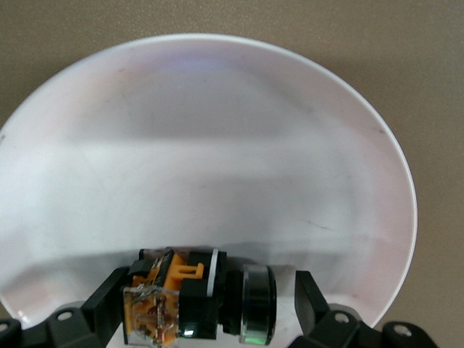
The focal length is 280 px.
the pink plate at (218, 146) alignment move from the tool axis ... Right: 4 millimetres, then up: 77 millimetres
gap fingertips the orange switch at (196, 304) ... 50 millimetres
the pink plate at (218, 146) depth value ... 118 millimetres
